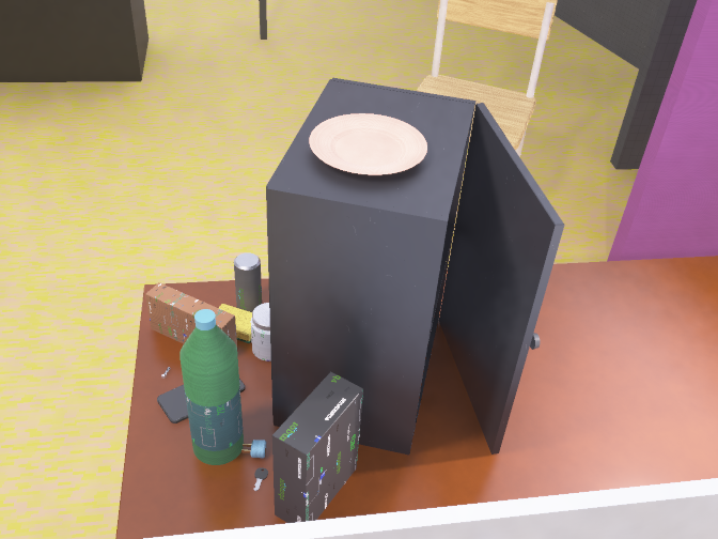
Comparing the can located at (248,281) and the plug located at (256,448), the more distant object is the can.
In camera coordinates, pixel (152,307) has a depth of 1481 mm.
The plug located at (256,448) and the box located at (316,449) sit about 234 mm from each other.
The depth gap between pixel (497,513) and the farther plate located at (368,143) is 321 mm.
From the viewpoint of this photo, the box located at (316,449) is 1090 mm away.
